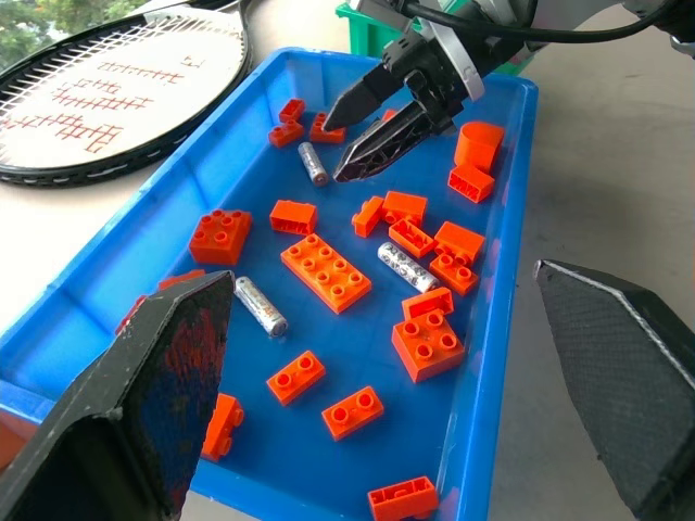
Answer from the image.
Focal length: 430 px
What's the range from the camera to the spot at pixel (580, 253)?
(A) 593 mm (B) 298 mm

B

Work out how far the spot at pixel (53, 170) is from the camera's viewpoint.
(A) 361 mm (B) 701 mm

A

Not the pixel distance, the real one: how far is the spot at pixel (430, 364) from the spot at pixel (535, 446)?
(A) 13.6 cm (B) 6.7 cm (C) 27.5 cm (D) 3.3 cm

B

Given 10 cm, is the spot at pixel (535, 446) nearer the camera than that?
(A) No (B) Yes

A

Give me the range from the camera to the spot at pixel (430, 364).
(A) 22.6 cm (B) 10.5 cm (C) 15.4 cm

A

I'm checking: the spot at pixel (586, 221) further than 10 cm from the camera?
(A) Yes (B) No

A

